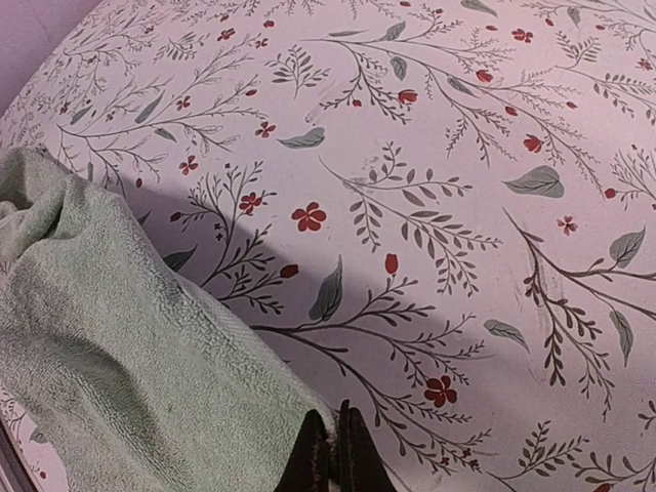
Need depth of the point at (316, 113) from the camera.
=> 19.9cm
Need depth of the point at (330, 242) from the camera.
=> 16.9cm
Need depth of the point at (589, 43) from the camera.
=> 18.0cm
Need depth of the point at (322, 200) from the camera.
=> 17.8cm
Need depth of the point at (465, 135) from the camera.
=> 17.4cm
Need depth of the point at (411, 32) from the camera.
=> 20.9cm
